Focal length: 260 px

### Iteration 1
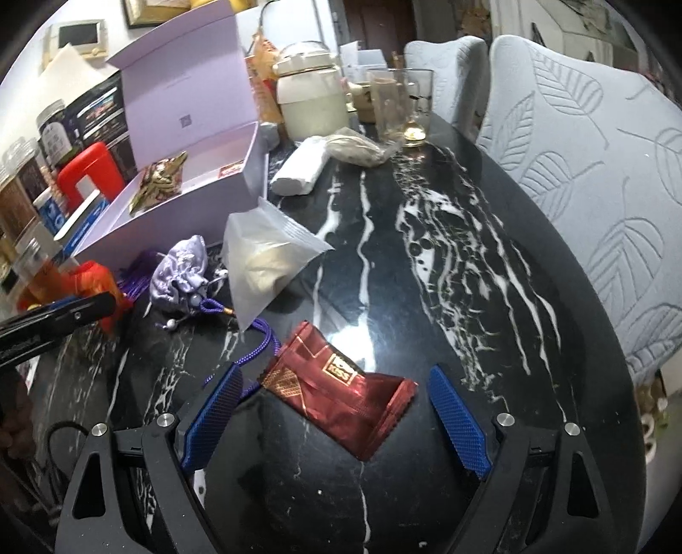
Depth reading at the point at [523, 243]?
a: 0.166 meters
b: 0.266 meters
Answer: a
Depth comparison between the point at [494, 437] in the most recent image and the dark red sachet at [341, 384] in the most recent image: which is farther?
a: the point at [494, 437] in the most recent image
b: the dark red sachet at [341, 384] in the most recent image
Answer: b
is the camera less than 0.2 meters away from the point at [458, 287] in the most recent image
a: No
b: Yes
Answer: b

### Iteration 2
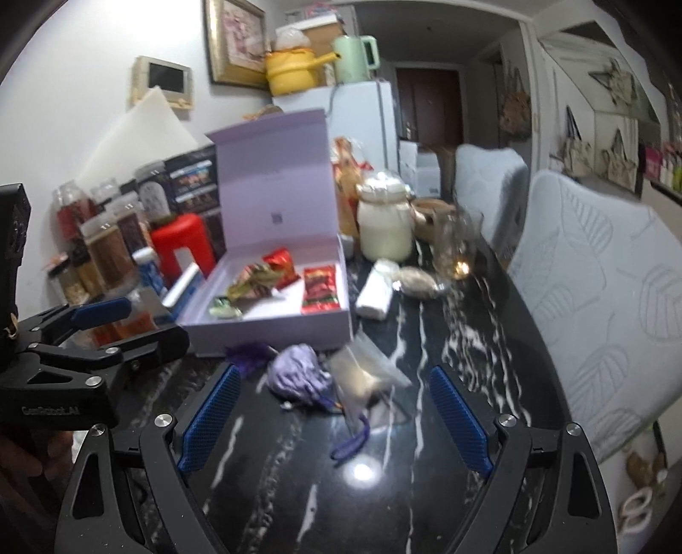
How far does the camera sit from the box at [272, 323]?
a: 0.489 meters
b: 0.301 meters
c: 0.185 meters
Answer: b
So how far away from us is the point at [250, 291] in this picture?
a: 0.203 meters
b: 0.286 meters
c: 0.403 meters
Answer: c
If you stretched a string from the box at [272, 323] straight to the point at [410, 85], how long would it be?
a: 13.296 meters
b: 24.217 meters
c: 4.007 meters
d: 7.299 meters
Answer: c
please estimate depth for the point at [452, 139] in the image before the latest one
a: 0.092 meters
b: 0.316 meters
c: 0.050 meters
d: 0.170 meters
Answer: b

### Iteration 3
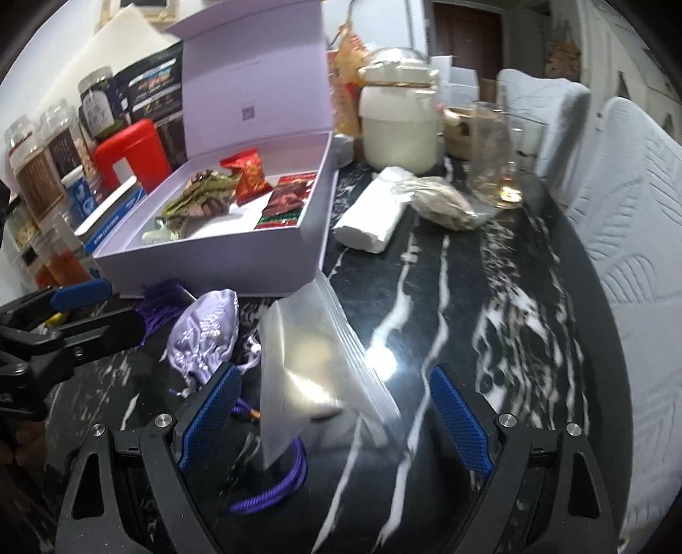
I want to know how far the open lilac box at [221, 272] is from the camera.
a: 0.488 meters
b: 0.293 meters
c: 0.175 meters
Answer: c
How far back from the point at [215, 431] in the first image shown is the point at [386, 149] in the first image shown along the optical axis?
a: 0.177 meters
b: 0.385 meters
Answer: a
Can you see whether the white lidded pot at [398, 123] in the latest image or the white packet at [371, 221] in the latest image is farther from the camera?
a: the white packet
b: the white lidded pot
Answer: b
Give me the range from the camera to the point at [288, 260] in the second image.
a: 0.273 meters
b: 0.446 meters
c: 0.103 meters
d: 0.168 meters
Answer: b
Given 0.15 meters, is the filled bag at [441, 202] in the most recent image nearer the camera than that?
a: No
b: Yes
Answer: a
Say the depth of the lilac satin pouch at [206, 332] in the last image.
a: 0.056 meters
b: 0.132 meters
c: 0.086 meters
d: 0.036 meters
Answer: b
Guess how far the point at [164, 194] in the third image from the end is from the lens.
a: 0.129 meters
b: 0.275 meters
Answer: b
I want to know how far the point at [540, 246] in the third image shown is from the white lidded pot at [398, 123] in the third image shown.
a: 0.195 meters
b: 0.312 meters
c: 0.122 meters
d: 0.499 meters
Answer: a
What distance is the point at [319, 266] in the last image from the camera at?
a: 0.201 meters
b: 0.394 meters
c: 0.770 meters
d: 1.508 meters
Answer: a
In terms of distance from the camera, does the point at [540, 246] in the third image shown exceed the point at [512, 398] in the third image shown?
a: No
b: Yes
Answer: b
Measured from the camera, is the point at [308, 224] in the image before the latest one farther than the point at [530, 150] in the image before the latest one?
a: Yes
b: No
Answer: b
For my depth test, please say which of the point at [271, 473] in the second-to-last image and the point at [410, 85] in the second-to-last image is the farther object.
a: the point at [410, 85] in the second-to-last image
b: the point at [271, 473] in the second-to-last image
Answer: a
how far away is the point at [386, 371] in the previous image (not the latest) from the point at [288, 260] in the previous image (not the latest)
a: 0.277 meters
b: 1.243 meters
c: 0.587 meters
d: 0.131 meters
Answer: a
